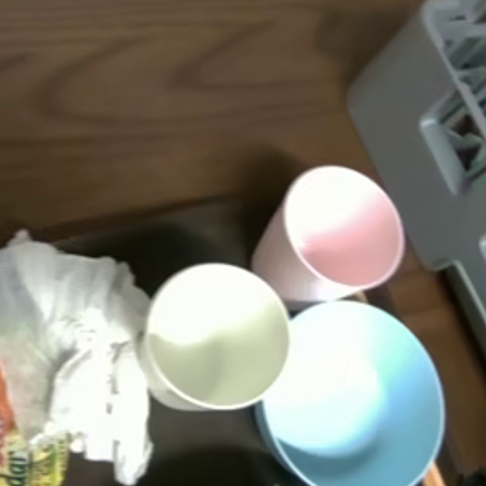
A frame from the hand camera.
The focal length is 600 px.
0.03 meters of clearance, enough for the white cup at (214, 342)?
Answer:
no
How far apart are the white cup at (214, 342) and the light-blue bowl at (353, 406) in real space, point to point, in m?
Answer:
roughly 0.133 meters
The light-blue bowl at (353, 406) or the white cup at (214, 342), which one's closer?
Answer:
the white cup
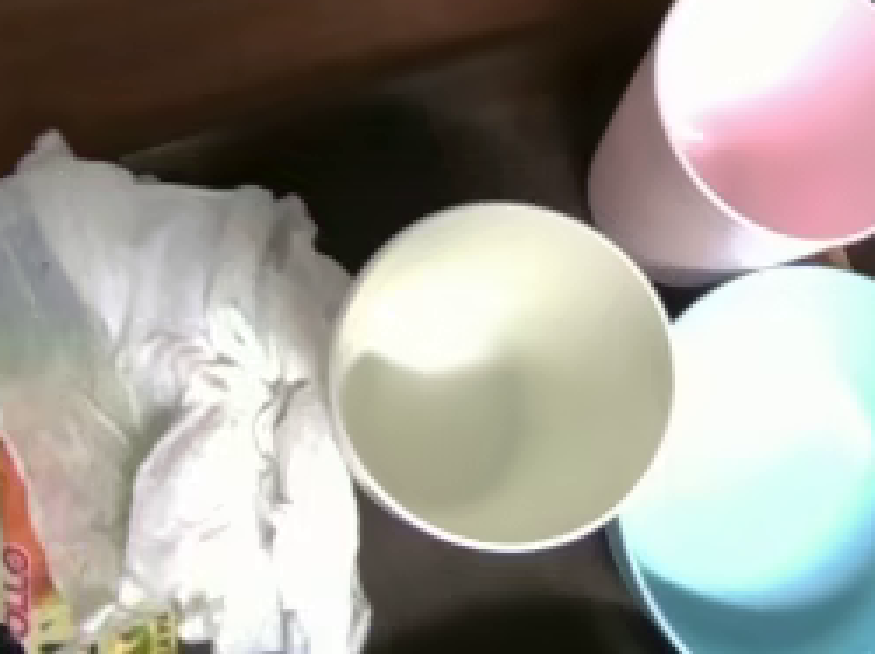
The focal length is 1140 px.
How far apart are the pink cup at (764, 152) and the white cup at (502, 368) in real space, point to point, in m?
Answer:
roughly 0.107 meters
The white cup at (502, 368) or the pink cup at (764, 152), which one's closer?
Answer:
the white cup
